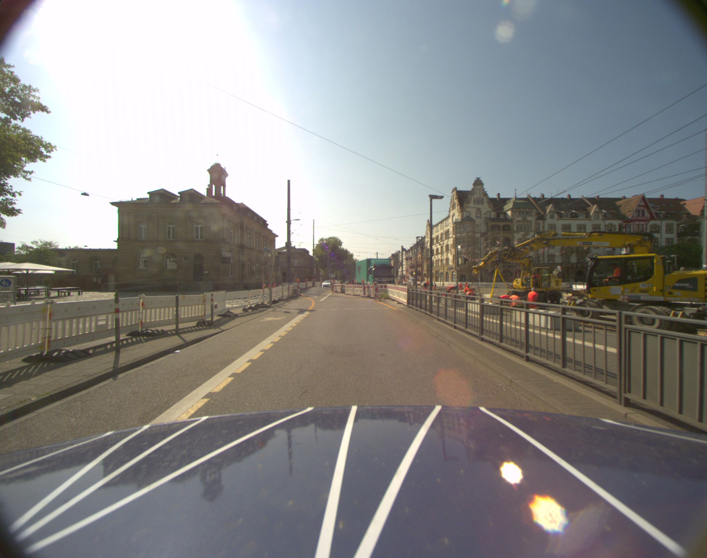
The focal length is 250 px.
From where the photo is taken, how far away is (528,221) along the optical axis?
56220 millimetres

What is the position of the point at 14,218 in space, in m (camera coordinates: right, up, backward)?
(-17.77, 3.32, -12.95)

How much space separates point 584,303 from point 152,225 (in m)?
39.9

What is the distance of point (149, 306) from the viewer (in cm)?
716

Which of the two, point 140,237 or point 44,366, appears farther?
point 140,237

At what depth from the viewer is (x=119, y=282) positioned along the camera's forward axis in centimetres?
2937

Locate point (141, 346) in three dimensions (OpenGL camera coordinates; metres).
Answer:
(-5.42, -1.63, -6.31)

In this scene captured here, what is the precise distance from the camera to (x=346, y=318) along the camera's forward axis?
33.9 feet

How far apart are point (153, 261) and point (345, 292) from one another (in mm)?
23197

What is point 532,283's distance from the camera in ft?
63.8

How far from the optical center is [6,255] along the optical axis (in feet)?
171

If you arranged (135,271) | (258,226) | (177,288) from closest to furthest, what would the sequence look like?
1. (177,288)
2. (135,271)
3. (258,226)

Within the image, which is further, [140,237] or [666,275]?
[140,237]

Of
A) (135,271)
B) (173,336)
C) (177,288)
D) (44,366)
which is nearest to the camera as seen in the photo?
(44,366)

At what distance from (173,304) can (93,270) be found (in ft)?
139

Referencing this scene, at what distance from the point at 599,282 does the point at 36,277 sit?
84311 millimetres

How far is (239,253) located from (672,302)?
37.5 metres

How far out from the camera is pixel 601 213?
5864 cm

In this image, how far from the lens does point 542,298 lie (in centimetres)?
1891

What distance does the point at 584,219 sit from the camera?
58.3 metres

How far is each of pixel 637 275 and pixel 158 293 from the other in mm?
35566

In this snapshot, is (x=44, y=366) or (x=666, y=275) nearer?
(x=44, y=366)

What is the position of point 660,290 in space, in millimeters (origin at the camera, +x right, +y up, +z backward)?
(11651, -321, -9476)
